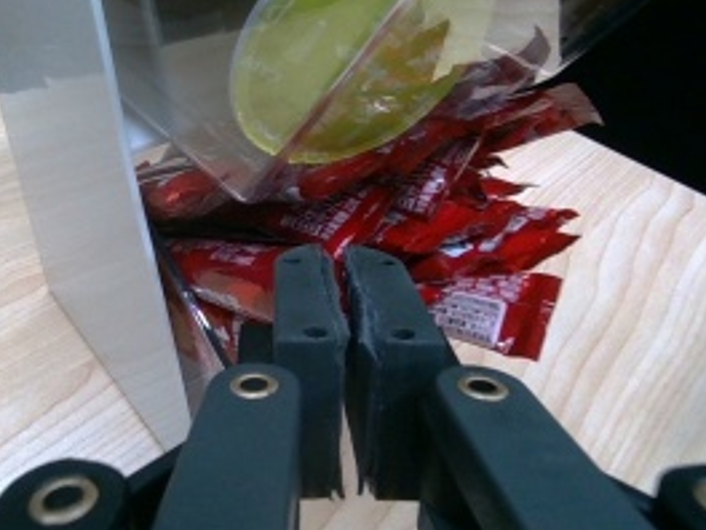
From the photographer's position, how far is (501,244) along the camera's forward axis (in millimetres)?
184

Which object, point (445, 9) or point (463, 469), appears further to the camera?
point (445, 9)

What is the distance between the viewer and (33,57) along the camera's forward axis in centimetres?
14.4

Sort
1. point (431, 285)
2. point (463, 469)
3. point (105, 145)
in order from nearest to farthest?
point (463, 469)
point (105, 145)
point (431, 285)

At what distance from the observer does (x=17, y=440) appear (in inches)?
7.87

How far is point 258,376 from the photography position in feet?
0.238

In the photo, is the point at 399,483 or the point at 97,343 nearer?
the point at 399,483

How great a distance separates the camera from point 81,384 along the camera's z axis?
0.222 metres

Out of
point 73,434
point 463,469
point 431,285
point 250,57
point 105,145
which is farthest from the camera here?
point 73,434

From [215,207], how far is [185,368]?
50 mm

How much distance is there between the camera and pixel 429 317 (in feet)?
0.288

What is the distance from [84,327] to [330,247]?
0.144 m

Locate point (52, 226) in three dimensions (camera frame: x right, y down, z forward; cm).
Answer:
(-11.0, -1.4, 19.9)

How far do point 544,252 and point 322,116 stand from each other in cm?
9.3

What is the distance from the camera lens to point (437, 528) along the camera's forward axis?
74mm

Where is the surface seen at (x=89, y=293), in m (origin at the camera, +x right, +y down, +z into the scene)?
(-0.094, 0.010, 0.197)

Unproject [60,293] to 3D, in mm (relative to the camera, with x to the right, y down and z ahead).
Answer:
(-125, 12, 235)

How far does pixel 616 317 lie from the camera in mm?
314

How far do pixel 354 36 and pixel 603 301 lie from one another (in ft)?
0.877

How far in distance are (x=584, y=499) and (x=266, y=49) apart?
0.257 feet

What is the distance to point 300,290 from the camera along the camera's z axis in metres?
0.093

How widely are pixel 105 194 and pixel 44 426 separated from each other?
0.113 m

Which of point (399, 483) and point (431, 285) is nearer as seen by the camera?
point (399, 483)
